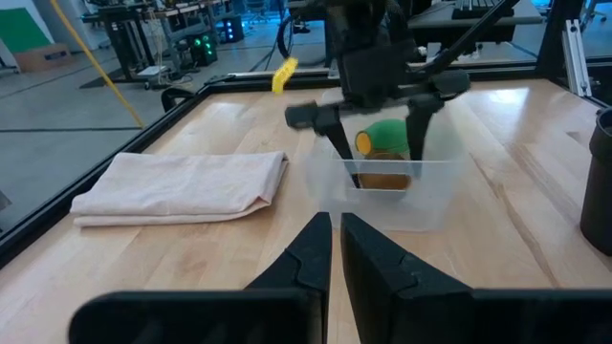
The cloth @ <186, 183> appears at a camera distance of 37 cm.
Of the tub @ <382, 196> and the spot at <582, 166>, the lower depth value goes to the tub @ <382, 196>.
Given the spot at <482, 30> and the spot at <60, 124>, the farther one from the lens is the spot at <60, 124>.
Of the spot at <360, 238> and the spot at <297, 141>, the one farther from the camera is the spot at <297, 141>.
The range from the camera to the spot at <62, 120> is 304 cm.
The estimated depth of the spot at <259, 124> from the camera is 54 cm.
